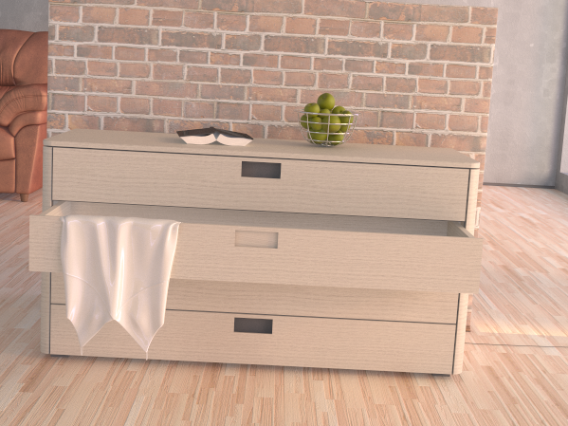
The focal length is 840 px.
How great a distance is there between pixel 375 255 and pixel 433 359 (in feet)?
1.46

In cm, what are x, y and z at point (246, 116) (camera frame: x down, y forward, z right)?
(-31, 268, -12)

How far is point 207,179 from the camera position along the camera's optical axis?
226 cm

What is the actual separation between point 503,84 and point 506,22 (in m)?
0.46

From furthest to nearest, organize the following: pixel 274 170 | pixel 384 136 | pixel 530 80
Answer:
pixel 530 80 > pixel 384 136 > pixel 274 170

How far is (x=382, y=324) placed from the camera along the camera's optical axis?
233 cm

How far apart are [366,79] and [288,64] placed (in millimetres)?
251

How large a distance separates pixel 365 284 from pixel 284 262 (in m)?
0.21

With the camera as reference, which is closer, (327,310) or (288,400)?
(288,400)

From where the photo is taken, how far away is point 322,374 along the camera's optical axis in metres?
2.36

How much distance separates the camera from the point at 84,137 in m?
2.38

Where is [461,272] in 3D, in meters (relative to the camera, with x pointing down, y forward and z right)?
(0.15, 2.09, 0.44)

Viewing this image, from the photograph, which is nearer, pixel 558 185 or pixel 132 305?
pixel 132 305

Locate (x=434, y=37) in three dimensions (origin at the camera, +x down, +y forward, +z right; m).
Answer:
(-0.55, 2.64, 0.48)

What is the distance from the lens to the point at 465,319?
234 cm

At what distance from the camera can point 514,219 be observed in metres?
4.98

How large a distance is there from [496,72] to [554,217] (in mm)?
1575

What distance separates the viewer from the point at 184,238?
2.07 metres

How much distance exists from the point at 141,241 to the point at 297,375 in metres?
0.61

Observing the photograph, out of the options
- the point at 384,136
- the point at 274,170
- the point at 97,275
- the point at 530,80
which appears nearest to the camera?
the point at 97,275

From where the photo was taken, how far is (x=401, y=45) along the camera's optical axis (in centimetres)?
264

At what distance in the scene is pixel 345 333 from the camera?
234 centimetres

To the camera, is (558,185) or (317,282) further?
(558,185)
